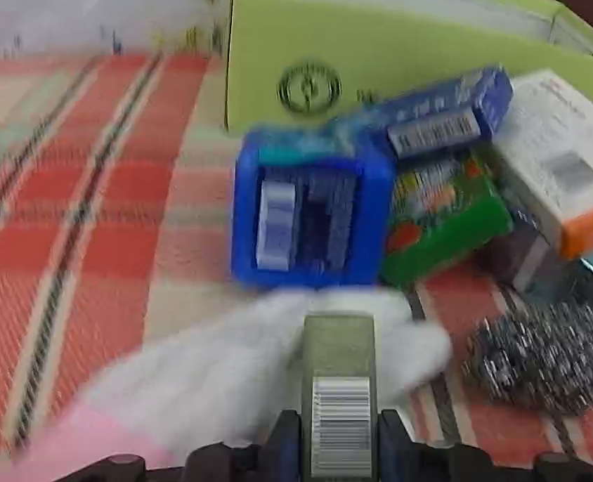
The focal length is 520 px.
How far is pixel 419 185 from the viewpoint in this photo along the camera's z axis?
22.4 centimetres

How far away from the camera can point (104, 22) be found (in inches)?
15.52

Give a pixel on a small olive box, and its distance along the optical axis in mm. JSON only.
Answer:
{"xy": [339, 383], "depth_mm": 135}

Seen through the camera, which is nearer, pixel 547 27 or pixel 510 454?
pixel 510 454

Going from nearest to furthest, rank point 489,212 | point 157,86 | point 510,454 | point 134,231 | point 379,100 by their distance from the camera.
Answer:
point 510,454, point 489,212, point 134,231, point 379,100, point 157,86

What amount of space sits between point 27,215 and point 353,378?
0.605 feet

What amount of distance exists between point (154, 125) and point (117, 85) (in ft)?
0.22

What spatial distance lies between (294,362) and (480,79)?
5.99 inches

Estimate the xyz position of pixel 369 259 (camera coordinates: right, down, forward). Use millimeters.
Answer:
(27, 7, 193)

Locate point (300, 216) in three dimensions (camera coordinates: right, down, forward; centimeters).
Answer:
(0.1, -0.9, 18.5)

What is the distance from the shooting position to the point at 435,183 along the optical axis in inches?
8.58

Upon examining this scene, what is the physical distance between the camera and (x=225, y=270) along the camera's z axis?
0.727 ft

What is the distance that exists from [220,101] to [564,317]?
0.25 m

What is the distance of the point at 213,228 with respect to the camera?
0.24 meters

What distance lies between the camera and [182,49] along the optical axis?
418 millimetres

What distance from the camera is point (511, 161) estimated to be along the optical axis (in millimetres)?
217

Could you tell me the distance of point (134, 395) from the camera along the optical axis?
0.15 m

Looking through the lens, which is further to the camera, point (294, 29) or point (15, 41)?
point (15, 41)
